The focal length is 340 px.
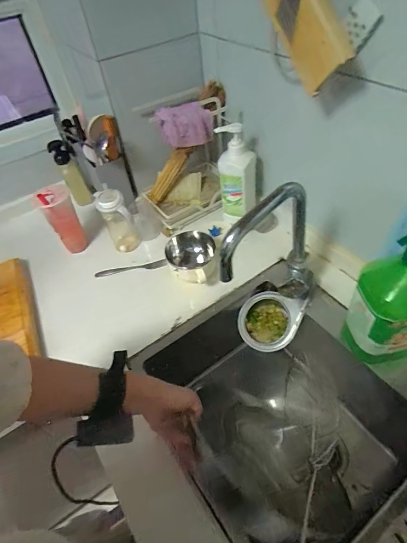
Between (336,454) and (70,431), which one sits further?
(336,454)

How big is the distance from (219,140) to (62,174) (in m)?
0.485

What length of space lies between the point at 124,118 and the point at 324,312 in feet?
2.301

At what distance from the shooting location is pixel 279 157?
0.929 meters

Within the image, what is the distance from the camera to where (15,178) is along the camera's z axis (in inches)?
40.06

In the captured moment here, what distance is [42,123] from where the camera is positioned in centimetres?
107.8

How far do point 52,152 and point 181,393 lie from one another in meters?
0.799

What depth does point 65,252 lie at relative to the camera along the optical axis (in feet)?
3.030

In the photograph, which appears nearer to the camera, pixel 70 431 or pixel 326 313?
pixel 70 431

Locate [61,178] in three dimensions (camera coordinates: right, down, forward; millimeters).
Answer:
(-435, -288, 1044)

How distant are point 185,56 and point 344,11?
2.058 ft

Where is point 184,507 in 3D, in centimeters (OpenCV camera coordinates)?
(-3.1, 38.2, 56.7)

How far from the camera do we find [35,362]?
1.472 feet

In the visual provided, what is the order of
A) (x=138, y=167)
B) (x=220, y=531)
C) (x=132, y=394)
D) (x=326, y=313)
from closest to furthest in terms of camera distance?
(x=132, y=394)
(x=220, y=531)
(x=326, y=313)
(x=138, y=167)

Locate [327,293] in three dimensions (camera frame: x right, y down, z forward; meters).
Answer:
(0.287, 0.049, 0.773)

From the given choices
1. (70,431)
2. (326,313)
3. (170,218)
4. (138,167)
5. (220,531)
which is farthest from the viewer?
(138,167)

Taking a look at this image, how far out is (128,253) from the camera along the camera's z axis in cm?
90.9

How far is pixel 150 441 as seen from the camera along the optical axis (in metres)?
0.590

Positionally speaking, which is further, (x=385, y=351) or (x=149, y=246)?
(x=149, y=246)

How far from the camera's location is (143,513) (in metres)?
0.562

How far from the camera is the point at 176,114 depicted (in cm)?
76.4

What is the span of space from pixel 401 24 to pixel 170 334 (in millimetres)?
664

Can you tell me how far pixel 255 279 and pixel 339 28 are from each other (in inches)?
20.05
